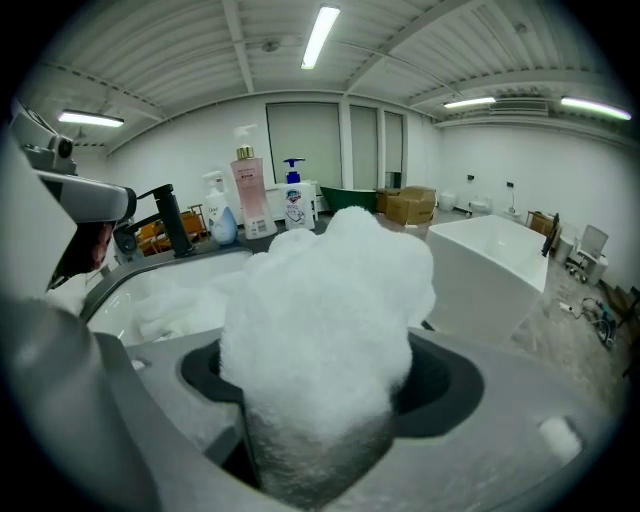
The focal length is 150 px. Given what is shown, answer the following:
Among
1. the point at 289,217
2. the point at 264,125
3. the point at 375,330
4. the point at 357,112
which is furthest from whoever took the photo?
the point at 357,112

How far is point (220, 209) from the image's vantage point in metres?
0.303

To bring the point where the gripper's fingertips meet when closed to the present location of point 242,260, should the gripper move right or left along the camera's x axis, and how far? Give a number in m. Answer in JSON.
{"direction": "left", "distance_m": 0.176}

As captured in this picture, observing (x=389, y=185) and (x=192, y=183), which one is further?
(x=389, y=185)

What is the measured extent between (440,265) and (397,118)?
445.9 cm

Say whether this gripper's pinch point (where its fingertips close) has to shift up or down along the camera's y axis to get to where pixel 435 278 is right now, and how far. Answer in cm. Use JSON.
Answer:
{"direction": "down", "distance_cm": 12.3}

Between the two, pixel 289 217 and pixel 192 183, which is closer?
pixel 289 217

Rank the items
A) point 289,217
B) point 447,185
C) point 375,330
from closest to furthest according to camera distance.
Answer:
point 375,330
point 289,217
point 447,185

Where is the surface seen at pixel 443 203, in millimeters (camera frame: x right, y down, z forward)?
(3390, -1372, 3570)

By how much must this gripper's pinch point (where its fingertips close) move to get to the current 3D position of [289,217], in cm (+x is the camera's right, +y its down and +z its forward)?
(-7.7, -13.6, 25.2)

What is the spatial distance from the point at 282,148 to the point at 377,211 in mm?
2527

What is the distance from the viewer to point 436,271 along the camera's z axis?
2.782ft

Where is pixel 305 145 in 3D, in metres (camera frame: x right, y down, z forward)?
(-0.408, -2.300, 2.887)

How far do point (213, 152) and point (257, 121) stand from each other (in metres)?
1.064

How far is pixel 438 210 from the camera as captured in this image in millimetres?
3579

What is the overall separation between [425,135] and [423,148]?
410 millimetres

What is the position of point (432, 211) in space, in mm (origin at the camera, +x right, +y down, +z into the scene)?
(2137, -794, 2585)

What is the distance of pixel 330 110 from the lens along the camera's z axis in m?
2.661

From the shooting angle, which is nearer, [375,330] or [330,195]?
[375,330]

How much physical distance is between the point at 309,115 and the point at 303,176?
4.519 feet

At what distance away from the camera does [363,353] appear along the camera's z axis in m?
0.066

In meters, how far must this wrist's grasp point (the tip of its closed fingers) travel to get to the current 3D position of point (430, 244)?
1.036

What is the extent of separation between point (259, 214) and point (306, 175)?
129.57 inches

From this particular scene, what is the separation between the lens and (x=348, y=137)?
2917mm

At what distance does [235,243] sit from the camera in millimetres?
344

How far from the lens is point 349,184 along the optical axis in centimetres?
342.6

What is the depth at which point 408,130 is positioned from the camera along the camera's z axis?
309.7 cm
